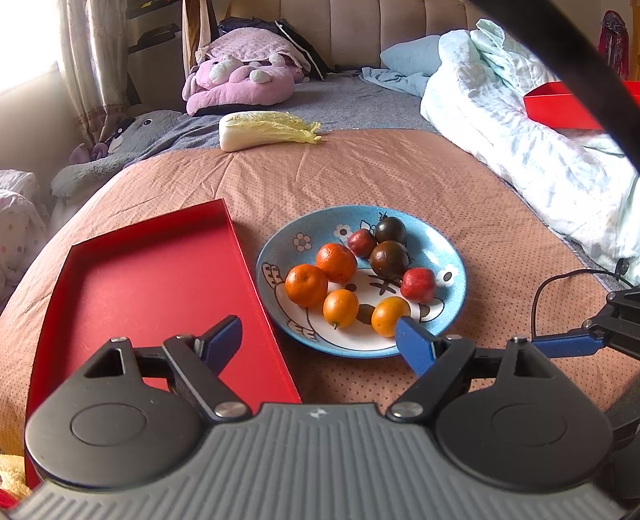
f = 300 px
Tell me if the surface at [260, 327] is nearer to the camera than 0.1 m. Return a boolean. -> false
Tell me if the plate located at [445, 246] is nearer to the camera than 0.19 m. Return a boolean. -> false
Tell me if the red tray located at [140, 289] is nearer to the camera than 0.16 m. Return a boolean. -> false
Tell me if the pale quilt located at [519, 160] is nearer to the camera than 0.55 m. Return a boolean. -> true
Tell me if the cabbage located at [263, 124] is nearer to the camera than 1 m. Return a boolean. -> true
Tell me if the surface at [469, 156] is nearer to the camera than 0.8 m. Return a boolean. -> true
